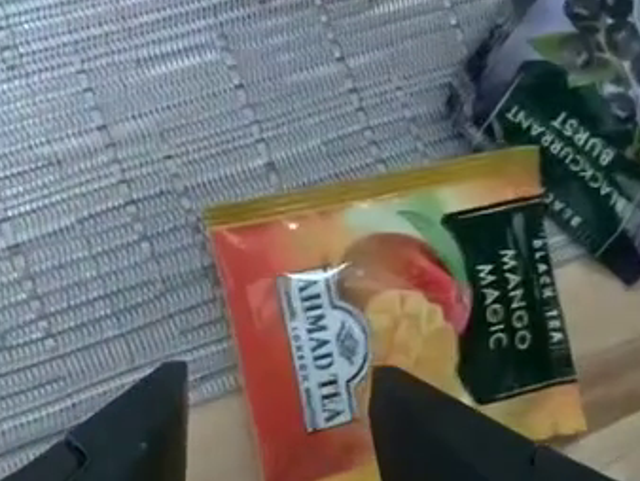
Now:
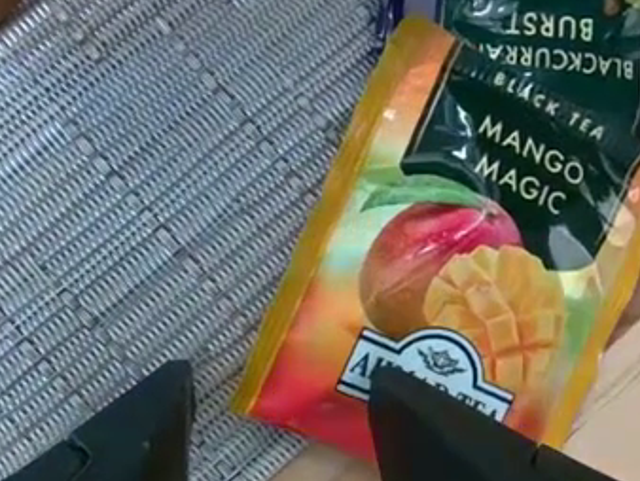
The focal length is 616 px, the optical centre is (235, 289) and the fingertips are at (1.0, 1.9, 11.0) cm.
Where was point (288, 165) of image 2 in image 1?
[373, 136]
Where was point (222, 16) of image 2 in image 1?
[362, 10]
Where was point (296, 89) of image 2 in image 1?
[397, 83]
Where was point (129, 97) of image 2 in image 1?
[273, 37]
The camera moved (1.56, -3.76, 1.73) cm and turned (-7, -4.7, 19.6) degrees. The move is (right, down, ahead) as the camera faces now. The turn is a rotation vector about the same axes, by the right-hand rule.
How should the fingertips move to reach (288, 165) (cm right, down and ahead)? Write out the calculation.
Same point in image 1: (373, 136)
Lens distortion: small
Corrected for the turn = (373, 136) rotated by (7, 4.7, -19.6) degrees = (357, 1)
Parallax in y = 1 - 165 = -164 px
Pixels from centre = 1 - 289 = -288 px
Depth = (focal length * move down - pixels from centre * move ahead) / parallax = (616 * (-3.76) - (-288) * 1.73) / (-164) = (-2316.16 - (-498.24)) / (-164) = -1817.92 / (-164) = 11.1 cm
Right of the camera = (x - centre x) * depth / focal length = (288 - 235) * 11.1 / 616 = 1.0 cm
Down from the camera = (y - centre y) * depth / focal length = (165 - 289) * 11.1 / 616 = -2.2 cm
Offset = (right, down, depth) - fingertips = (1.0, -2.2, 11.1) - (1.0, 1.9, 11.0) = (0.0, -4.1, 0.1) cm
Between the fingers? no
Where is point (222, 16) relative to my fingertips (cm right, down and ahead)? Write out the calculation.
Same point in image 1: (362, 10)
Lens distortion: small
Corrected for the turn = (362, 10) rotated by (7, 4.7, -19.6) degrees = (302, -129)
Parallax in y = -129 - 16 = -145 px
Pixels from centre = -129 - 289 = -418 px
Depth = (focal length * move down - pixels from centre * move ahead) / parallax = (616 * (-3.76) - (-418) * 1.73) / (-145) = (-2316.16 - (-723.14)) / (-145) = -1593.02 / (-145) = 11.0 cm
Right of the camera = (x - centre x) * depth / focal length = (222 - 235) * 11.0 / 616 = -0.2 cm
Down from the camera = (y - centre y) * depth / focal length = (16 - 289) * 11.0 / 616 = -4.9 cm
Offset = (right, down, depth) - fingertips = (-0.2, -4.9, 11.0) - (1.0, 1.9, 11.0) = (-1.2, -6.8, 0.0) cm
Between the fingers? no
